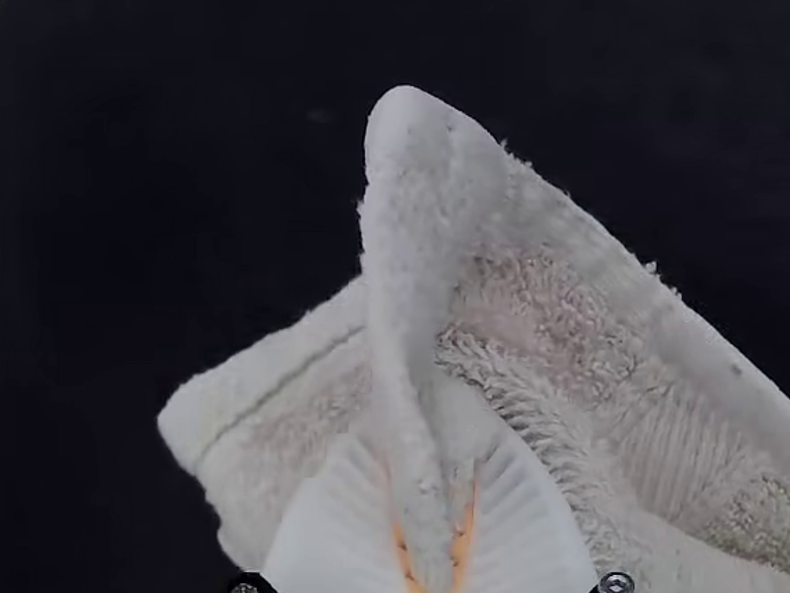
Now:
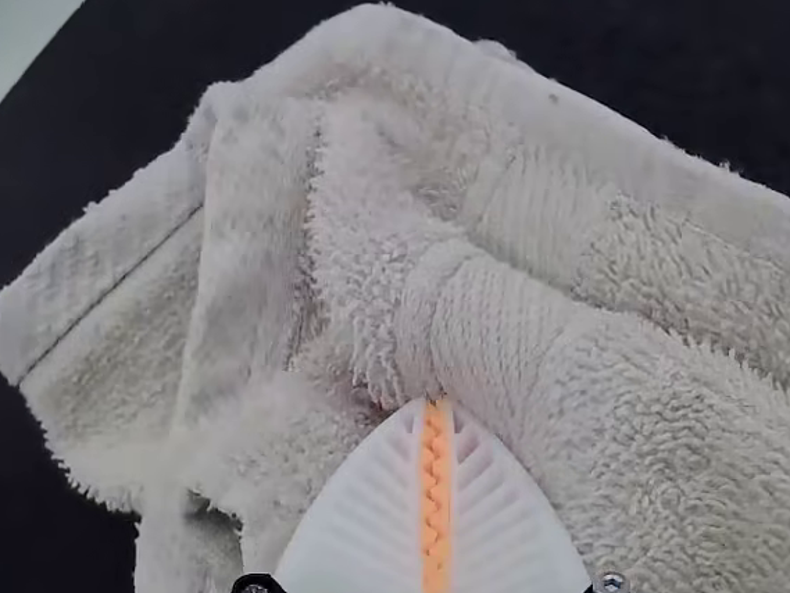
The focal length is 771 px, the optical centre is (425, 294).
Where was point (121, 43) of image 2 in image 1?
[86, 14]
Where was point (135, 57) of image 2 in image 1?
[105, 37]
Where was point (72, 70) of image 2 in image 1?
[31, 34]
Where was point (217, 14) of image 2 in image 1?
[198, 5]
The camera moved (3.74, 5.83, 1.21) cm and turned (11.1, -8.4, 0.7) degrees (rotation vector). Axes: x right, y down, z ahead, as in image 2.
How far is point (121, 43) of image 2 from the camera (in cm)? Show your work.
Same point in image 1: (86, 14)
Lens distortion: too large to triangulate
Depth ≈ 33.9 cm
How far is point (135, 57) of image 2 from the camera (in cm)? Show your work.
Same point in image 1: (105, 37)
Lens distortion: too large to triangulate
Depth ≈ 31.8 cm
